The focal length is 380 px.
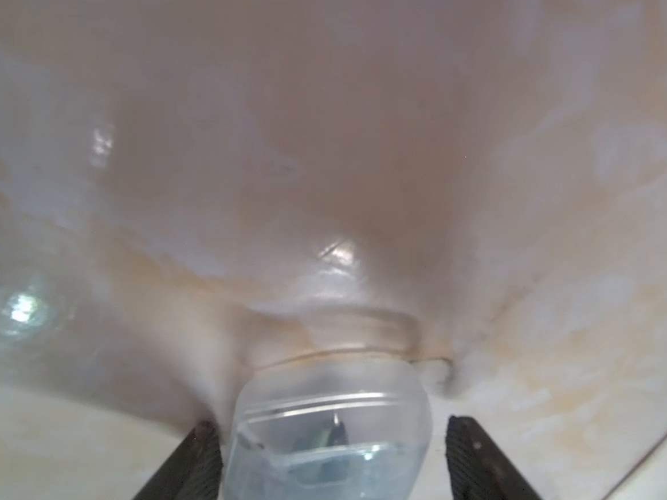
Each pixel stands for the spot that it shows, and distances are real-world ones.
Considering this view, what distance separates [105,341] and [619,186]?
0.099m

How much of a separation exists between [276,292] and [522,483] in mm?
58

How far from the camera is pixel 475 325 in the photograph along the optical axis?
87mm

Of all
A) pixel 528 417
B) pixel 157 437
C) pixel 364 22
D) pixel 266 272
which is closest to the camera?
pixel 364 22

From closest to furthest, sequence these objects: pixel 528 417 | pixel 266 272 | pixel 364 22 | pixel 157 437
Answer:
pixel 364 22 < pixel 266 272 < pixel 157 437 < pixel 528 417

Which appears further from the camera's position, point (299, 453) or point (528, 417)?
point (528, 417)

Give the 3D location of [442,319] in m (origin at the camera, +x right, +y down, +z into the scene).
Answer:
(0.023, 0.014, 0.084)

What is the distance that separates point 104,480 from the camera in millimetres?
104

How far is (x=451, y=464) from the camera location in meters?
0.097

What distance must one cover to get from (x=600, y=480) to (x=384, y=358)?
129 millimetres

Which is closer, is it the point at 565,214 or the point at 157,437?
the point at 565,214

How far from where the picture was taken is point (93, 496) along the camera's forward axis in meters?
0.108

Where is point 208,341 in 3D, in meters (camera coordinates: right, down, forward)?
(-0.025, 0.017, 0.078)

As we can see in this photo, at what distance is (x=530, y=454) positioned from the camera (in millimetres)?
132

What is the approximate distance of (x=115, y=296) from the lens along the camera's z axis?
68 millimetres

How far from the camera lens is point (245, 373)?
0.280ft

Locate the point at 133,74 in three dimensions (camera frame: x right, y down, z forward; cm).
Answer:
(-2.5, -2.1, 4.7)

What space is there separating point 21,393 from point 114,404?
1.7 centimetres

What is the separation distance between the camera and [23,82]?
0.046 meters

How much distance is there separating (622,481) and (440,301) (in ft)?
0.473

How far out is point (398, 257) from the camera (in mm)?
71

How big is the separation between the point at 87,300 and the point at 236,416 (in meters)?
0.040

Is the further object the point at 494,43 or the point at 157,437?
the point at 157,437
